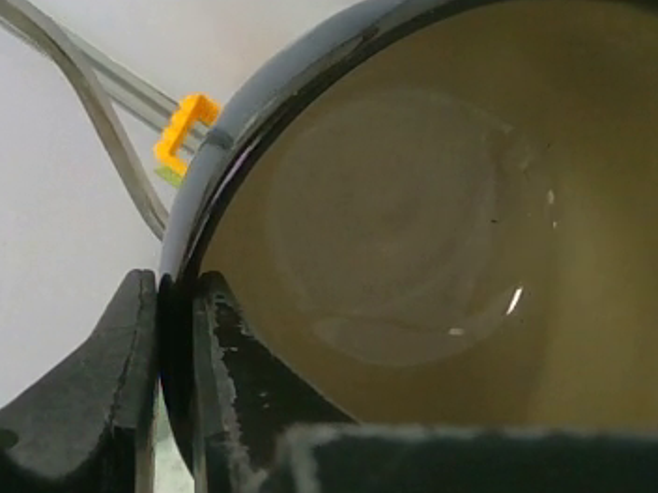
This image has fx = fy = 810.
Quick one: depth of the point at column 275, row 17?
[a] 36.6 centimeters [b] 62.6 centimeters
[b] 62.6 centimeters
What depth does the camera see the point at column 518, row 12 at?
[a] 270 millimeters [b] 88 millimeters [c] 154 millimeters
[c] 154 millimeters
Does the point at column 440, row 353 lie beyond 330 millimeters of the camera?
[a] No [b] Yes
[a] No
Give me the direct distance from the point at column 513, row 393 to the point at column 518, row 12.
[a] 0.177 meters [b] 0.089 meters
[b] 0.089 meters
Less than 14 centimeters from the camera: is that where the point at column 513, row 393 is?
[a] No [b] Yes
[a] No
